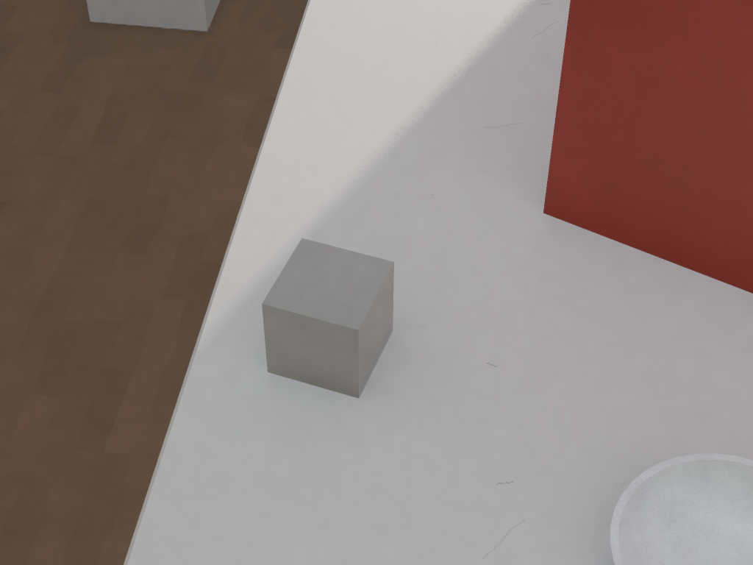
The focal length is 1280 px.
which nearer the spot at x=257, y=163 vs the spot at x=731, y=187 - the spot at x=731, y=187
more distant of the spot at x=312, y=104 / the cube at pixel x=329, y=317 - the spot at x=312, y=104
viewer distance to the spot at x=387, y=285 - 54.0 cm
